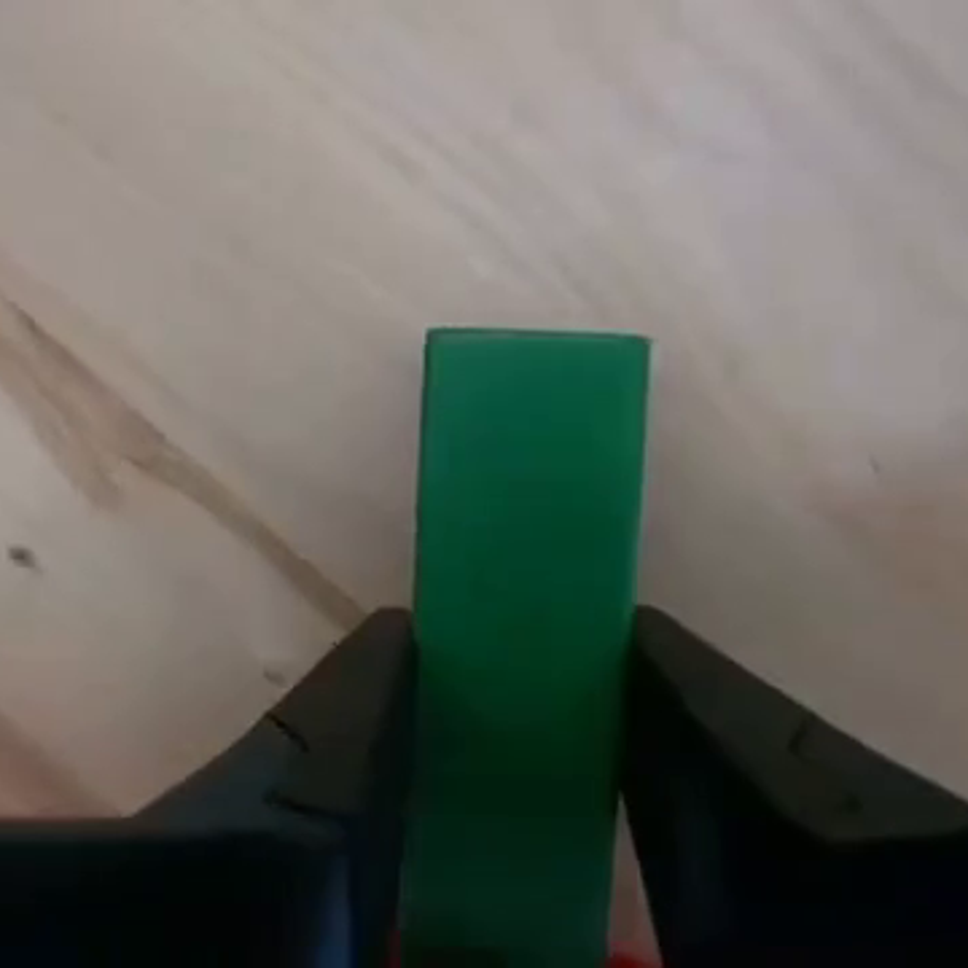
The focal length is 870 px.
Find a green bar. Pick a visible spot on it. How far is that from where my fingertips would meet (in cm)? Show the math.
Where the fingertips would meet: at (516, 637), depth ≈ 10.9 cm
Green bar: at (533, 393), depth ≈ 9.0 cm
Forward = object depth - fingertip depth = 9.0 - 10.9 = -1.9 cm
Right of the fingertips ≈ 0.0 cm
Down from the fingertips ≈ -2.8 cm
Straight-line distance = sqrt(forward^2 + right^2 + down^2) = sqrt((-1.9)^2 + 0.0^2 + (-2.8)^2) = 3.4 cm
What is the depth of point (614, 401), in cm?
8.9
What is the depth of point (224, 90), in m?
0.108
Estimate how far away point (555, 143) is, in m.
0.103
